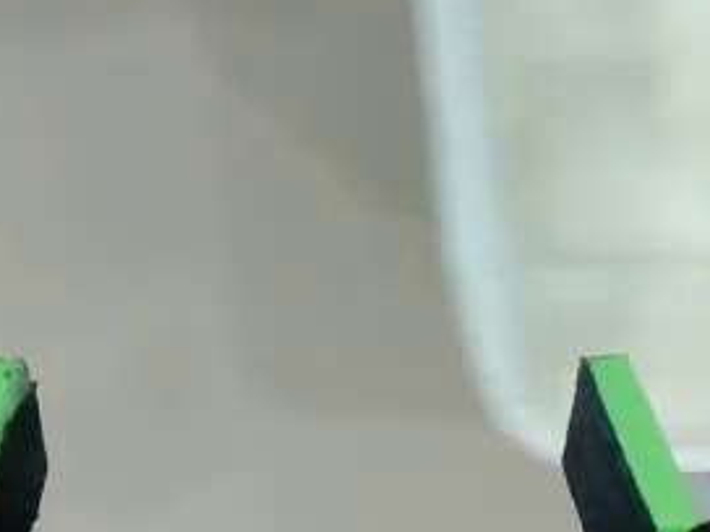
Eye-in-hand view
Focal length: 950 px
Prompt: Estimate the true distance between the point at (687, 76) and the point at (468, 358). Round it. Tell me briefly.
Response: Straight line: 12 cm.

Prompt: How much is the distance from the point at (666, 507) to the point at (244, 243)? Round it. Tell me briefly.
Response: Around 25 cm, point to point.

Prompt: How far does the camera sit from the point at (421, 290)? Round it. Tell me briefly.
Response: Roughly 34 cm from the viewpoint.

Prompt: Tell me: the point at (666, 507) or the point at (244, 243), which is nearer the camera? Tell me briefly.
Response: That would be the point at (666, 507).

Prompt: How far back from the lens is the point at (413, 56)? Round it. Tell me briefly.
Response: 32 cm or so.

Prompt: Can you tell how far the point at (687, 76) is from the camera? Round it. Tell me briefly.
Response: About 30 cm from the camera.

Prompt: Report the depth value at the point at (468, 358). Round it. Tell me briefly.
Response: 34 cm.

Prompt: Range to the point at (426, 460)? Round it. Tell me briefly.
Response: The camera is 35 cm from the point at (426, 460).

